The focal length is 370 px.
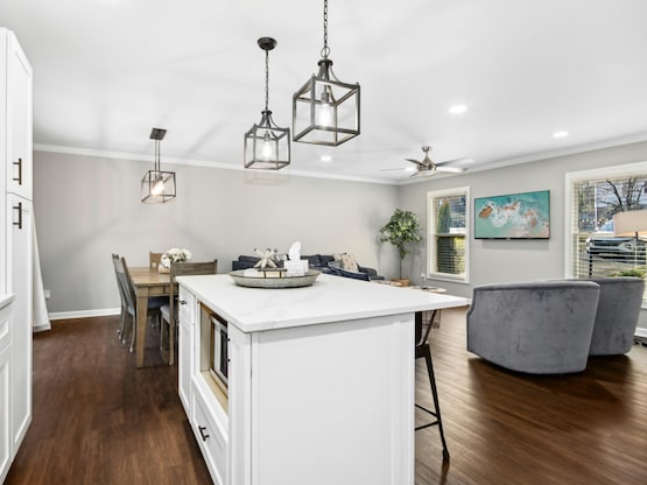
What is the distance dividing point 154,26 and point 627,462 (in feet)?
11.8

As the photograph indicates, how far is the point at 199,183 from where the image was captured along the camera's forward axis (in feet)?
19.8

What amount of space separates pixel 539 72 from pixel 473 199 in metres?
3.84

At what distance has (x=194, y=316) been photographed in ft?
6.88

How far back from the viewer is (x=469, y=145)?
204 inches

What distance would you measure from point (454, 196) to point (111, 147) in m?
5.76

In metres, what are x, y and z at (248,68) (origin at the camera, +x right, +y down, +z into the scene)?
(-0.57, -1.31, 2.79)

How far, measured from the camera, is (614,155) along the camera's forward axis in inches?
194

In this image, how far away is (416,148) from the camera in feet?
17.6

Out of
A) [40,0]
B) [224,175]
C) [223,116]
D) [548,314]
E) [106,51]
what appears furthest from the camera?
[224,175]

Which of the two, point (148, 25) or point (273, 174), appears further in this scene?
point (273, 174)

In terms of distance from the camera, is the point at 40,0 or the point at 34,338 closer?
the point at 40,0

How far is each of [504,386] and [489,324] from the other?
0.63 meters

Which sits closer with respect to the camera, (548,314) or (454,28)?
(454,28)

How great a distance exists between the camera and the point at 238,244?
6399 mm

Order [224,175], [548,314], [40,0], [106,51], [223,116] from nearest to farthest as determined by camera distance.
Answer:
[40,0] < [106,51] < [548,314] < [223,116] < [224,175]

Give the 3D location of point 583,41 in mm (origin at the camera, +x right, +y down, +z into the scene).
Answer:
(1675, -1300, 2489)

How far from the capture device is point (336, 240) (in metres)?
7.51

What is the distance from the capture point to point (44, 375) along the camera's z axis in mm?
3059

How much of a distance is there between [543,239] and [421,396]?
12.9 ft

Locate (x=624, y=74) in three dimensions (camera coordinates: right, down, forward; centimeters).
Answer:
(231, -130, 299)

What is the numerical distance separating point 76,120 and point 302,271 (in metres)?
3.47

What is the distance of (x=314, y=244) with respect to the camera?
7230 mm
